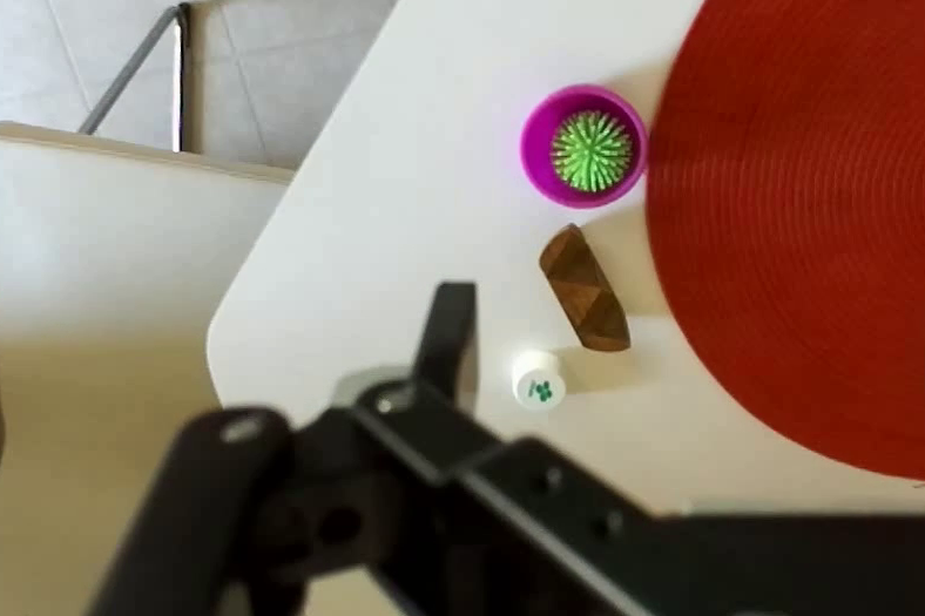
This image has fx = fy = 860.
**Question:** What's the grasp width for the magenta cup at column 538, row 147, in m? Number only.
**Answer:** 0.058

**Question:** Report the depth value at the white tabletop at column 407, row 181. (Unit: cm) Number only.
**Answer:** 44.2

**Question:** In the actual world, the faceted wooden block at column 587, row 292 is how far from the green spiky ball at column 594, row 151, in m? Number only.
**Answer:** 0.079

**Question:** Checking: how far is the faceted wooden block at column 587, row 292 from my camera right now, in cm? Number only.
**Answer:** 43.6

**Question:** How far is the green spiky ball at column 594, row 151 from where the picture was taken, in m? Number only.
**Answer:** 0.397

